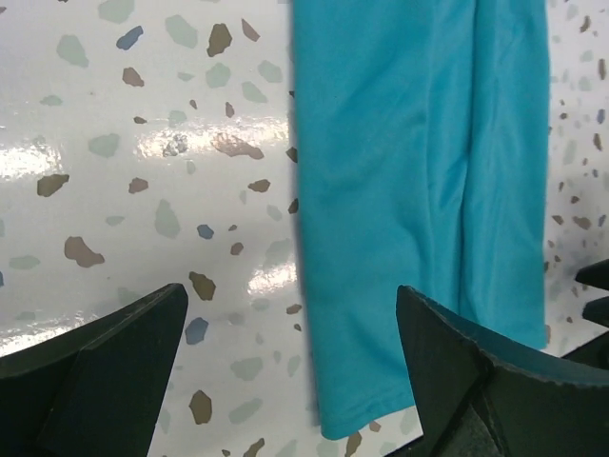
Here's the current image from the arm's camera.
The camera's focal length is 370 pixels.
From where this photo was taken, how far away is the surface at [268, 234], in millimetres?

About 225 millimetres

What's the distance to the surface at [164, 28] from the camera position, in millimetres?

About 195 millimetres

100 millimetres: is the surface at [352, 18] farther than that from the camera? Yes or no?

Yes

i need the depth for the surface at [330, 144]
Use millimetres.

About 234 millimetres

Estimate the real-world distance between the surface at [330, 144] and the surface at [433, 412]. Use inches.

About 7 inches

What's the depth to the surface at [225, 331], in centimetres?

About 22 centimetres

